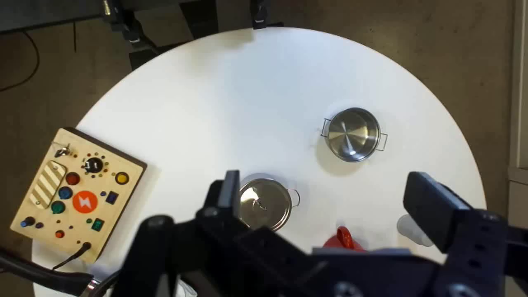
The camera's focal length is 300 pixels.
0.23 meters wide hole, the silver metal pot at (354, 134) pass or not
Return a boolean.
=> true
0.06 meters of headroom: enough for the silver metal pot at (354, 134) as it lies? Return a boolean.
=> true
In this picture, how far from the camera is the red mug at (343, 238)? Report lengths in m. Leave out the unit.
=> 0.566
